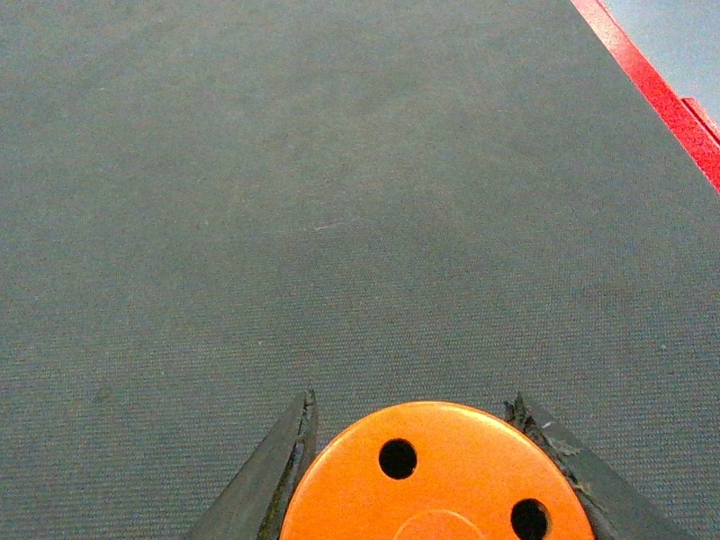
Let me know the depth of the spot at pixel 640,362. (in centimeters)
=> 23.0
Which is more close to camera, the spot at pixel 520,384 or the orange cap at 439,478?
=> orange cap at 439,478
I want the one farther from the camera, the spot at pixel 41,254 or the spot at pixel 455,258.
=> spot at pixel 41,254
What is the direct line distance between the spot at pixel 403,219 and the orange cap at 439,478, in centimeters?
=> 25.2
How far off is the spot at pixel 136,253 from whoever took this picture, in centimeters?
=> 31.9
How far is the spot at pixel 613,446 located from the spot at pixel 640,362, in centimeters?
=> 4.9
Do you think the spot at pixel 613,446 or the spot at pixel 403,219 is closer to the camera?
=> spot at pixel 613,446
